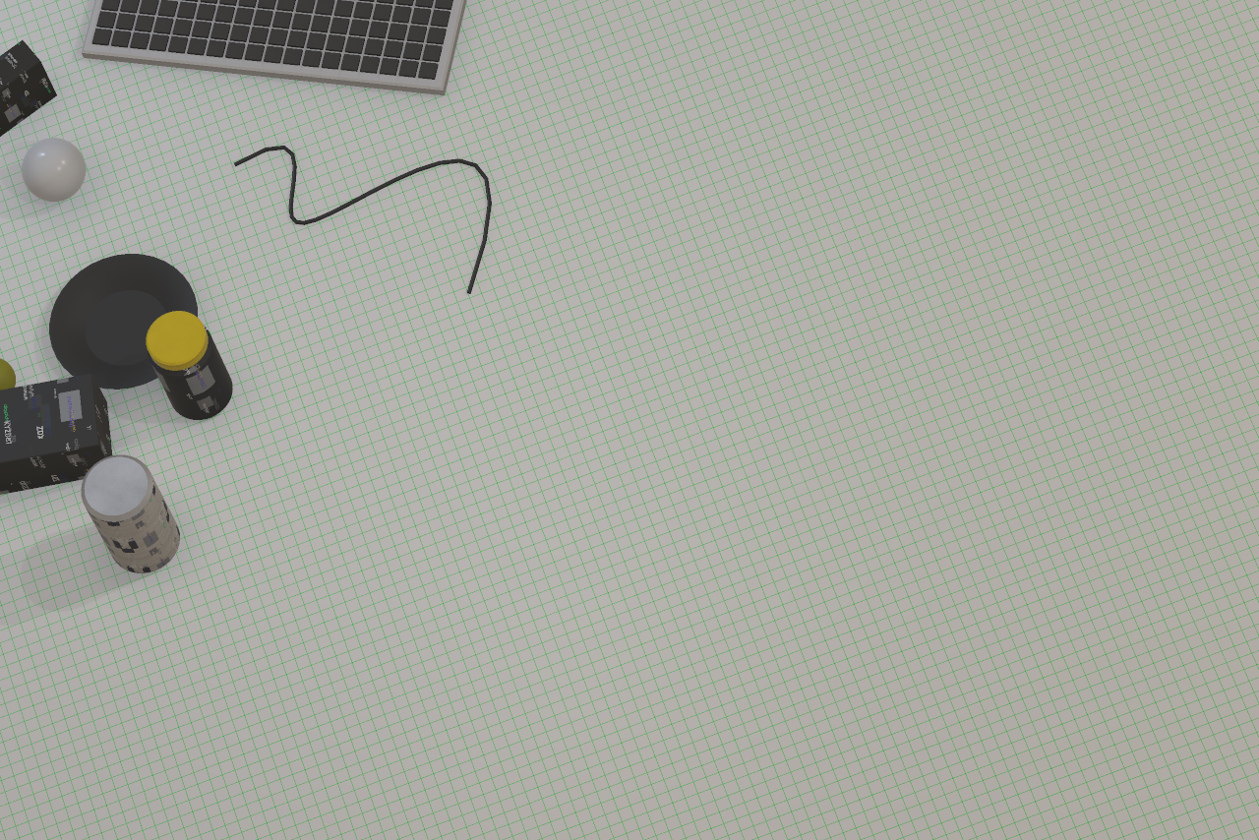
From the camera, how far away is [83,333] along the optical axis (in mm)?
5117

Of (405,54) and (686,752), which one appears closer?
(686,752)

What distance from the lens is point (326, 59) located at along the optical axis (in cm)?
519.5

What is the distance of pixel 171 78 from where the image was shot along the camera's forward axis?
523.0cm

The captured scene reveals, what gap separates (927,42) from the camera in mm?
5132

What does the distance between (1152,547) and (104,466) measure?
939 mm

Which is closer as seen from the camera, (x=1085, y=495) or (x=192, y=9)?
(x=1085, y=495)

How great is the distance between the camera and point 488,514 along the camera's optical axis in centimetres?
498.3

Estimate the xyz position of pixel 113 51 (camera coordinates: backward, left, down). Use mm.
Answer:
(-5236, 492, -352)

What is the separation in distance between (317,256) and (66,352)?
25.0 centimetres

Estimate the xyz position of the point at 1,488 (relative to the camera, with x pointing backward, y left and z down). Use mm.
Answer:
(-5049, 578, 63)

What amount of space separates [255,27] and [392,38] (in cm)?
13.5

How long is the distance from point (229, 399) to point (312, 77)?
1.117ft

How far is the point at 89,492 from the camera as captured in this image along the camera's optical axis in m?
4.912

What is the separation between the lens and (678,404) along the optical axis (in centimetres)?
500.4

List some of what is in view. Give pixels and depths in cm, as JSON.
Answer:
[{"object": "ball", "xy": [53, 169], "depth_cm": 513.9}, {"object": "plate", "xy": [115, 317], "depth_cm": 512.1}]

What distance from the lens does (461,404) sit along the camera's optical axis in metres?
5.035
